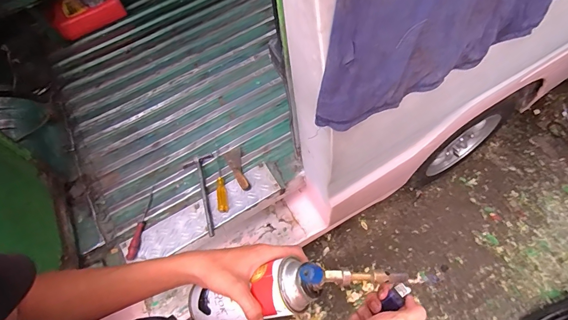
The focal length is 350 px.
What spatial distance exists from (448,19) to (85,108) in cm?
114.3

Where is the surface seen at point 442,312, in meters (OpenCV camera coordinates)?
(0.613, 0.587, 1.337)

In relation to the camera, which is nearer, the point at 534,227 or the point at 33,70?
the point at 33,70

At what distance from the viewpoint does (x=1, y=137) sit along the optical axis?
846 millimetres

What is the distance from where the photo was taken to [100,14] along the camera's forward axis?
4.265ft

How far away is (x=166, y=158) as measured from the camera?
1.088m

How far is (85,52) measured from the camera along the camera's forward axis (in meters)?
1.301

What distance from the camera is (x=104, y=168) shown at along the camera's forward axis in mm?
1072

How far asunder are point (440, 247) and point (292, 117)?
981mm

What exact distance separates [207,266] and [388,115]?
1.486ft

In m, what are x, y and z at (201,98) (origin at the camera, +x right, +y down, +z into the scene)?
(-0.281, -0.209, 1.177)

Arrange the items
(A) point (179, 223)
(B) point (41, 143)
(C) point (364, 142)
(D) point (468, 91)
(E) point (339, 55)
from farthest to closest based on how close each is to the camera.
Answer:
(B) point (41, 143)
(A) point (179, 223)
(D) point (468, 91)
(C) point (364, 142)
(E) point (339, 55)

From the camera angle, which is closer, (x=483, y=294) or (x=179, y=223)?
(x=179, y=223)

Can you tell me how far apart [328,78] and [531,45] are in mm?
612

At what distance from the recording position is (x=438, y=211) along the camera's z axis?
1502 mm

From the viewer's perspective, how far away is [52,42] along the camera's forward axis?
1.294m

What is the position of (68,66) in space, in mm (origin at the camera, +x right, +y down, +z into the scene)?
(-798, -344, 1281)

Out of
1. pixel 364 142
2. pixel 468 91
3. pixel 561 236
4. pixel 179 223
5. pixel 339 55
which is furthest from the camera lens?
pixel 561 236

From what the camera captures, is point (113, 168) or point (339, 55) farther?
point (113, 168)

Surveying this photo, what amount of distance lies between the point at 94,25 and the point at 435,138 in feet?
4.177

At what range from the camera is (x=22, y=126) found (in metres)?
1.048

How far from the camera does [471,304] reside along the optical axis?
134.0 centimetres

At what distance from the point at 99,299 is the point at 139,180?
691 mm
